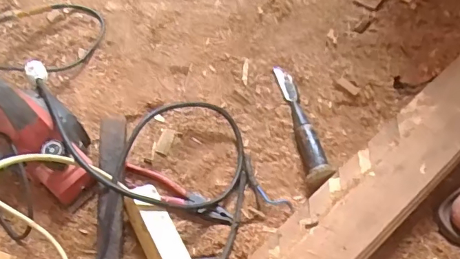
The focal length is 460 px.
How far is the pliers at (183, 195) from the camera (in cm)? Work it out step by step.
Edge pixels: (124, 167), (231, 223)
Physical size across the view ≈ 18.6 cm
Size in the image = √((231 − 124)² + (223 − 167)²) = 121 px
Depth = focal length × physical size / size in the image = 460 × 18.6 / 121 = 70.7 cm
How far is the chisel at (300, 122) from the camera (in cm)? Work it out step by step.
Edge pixels: (279, 67), (315, 191)
Physical size across the view ≈ 21.3 cm
Size in the image = √((315 − 279)² + (191 − 67)²) = 129 px
Depth = focal length × physical size / size in the image = 460 × 21.3 / 129 = 76.0 cm
